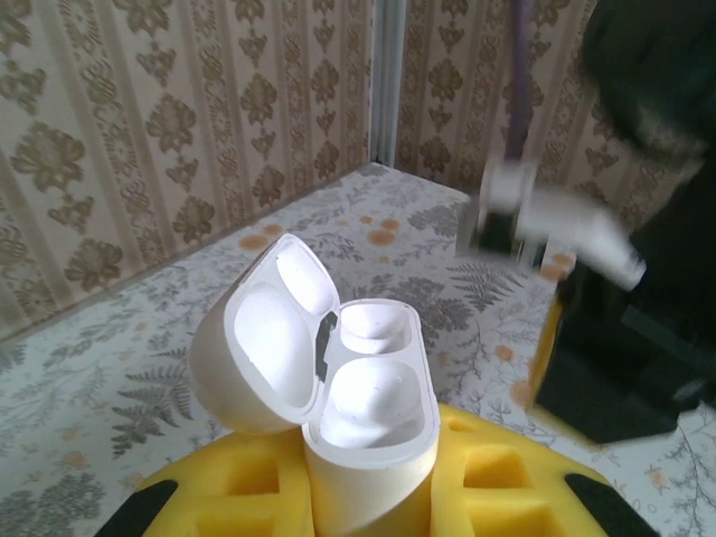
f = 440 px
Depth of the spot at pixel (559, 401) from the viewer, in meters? 0.200 m
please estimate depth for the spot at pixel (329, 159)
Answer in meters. 0.806 m
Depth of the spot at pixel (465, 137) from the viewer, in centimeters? 78.4 cm
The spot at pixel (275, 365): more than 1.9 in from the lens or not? Yes
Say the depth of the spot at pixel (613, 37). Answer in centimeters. 13.3 cm
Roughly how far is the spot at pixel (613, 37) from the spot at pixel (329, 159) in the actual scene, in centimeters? 70.0 cm
